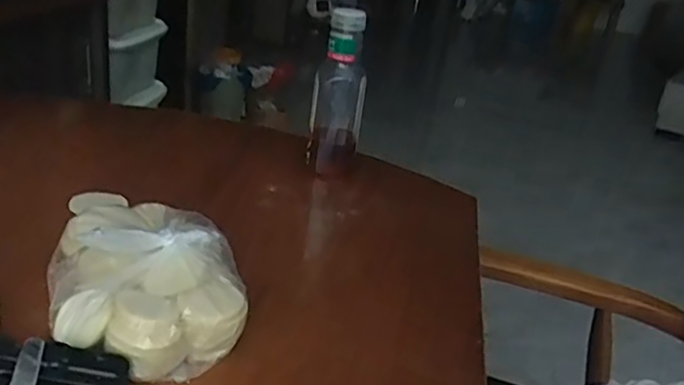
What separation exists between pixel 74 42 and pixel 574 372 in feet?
5.62

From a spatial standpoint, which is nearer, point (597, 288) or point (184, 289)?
point (184, 289)

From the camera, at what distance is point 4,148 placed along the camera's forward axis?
1.16 metres

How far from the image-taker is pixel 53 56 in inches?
48.68

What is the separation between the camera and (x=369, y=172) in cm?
83.1

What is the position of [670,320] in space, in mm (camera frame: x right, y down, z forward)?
(485, 189, 949)

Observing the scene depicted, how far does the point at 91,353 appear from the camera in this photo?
427mm

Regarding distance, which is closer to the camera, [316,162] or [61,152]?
[316,162]

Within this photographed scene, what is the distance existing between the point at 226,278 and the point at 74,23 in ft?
3.34

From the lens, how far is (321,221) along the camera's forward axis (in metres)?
0.73

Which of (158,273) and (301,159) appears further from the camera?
(301,159)

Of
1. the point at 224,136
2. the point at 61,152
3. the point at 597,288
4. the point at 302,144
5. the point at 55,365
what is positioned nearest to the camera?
the point at 55,365

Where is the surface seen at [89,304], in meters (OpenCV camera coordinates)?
(-0.183, 0.081, 0.449)

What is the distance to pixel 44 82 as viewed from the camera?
48.51 inches

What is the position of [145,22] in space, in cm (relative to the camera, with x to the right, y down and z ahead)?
(-52.6, -45.4, 165.3)

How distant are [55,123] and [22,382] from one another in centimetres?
108.7

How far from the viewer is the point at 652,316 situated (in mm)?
959

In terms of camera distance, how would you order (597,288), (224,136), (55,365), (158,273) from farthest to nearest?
(597,288) → (224,136) → (158,273) → (55,365)

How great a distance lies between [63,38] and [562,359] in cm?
169.1

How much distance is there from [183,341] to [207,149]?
33.9 cm

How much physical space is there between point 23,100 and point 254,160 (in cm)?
67.8

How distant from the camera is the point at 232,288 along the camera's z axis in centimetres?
47.4

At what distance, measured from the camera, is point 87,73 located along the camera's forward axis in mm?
1380
